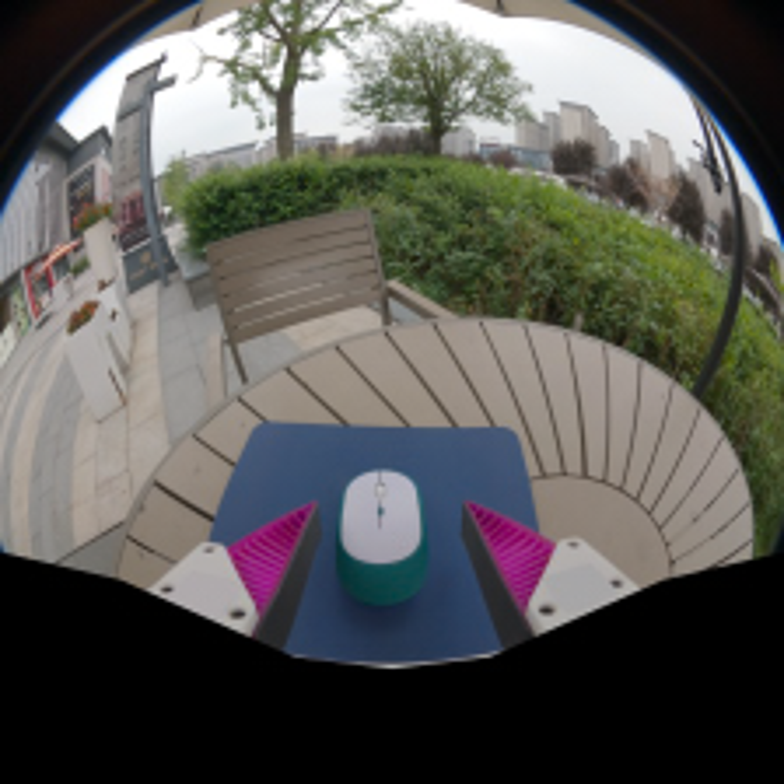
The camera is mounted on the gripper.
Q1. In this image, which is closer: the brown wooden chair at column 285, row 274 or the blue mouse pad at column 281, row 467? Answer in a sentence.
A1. Checking the brown wooden chair at column 285, row 274 against the blue mouse pad at column 281, row 467, the one with less depth is the blue mouse pad.

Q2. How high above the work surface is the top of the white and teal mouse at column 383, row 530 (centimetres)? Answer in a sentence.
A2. Measured up from the work surface, the highest point of the white and teal mouse at column 383, row 530 is at 4.6 centimetres.

